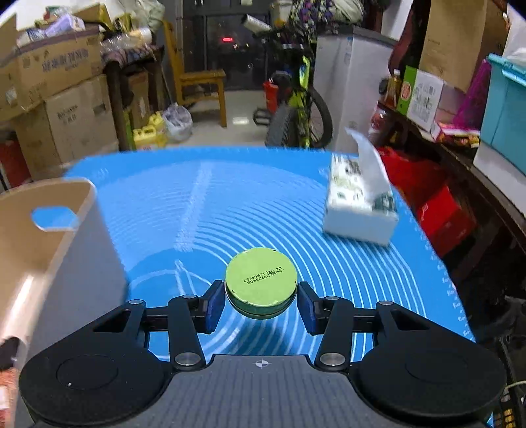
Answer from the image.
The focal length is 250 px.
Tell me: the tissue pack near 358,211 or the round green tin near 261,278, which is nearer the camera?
the round green tin
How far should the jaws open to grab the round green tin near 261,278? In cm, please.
about 3.7 cm
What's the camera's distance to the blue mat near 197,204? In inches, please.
about 13.2 in
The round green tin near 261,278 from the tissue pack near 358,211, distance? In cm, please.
about 18.2 cm
